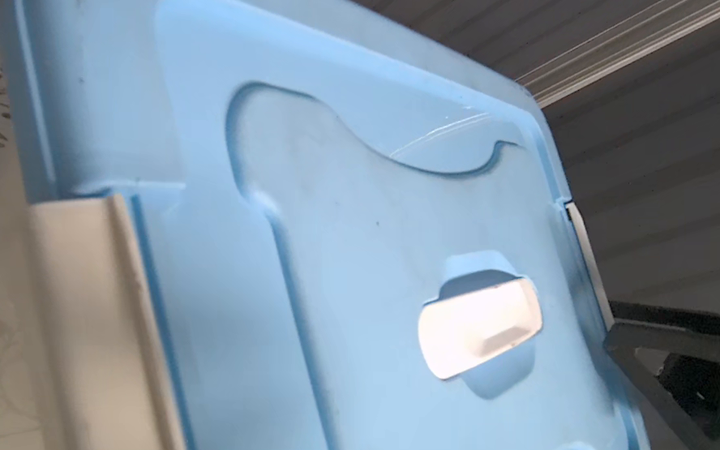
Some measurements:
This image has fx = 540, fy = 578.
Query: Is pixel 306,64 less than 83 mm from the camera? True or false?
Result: False
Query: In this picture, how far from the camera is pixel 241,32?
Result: 155 mm
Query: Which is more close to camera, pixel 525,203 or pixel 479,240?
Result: Pixel 479,240
